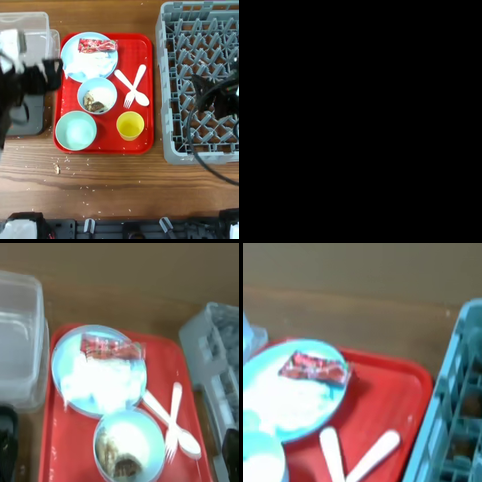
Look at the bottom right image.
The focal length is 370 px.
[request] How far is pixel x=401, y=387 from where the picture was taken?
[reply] approximately 52.5 centimetres
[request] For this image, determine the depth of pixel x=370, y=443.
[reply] approximately 47.5 centimetres
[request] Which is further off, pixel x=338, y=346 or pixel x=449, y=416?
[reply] pixel x=338, y=346
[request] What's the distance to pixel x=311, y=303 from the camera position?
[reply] approximately 70.3 centimetres
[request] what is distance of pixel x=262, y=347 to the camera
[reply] approximately 63.0 centimetres
